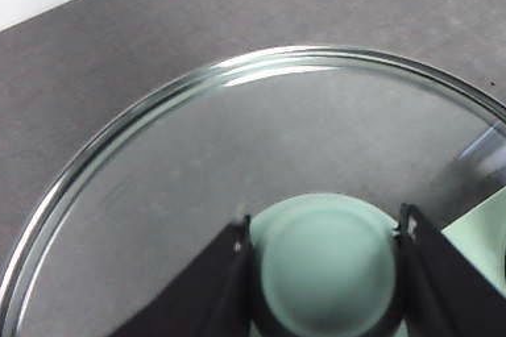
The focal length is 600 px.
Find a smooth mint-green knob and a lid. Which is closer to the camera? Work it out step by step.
Smooth mint-green knob: at (326, 263), depth ~ 10.5 cm
Lid: at (258, 129), depth ~ 46.4 cm
Depths: 10.5 < 46.4
Answer: smooth mint-green knob
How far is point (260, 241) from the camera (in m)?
0.109
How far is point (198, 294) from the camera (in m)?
0.088
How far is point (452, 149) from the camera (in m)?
0.456
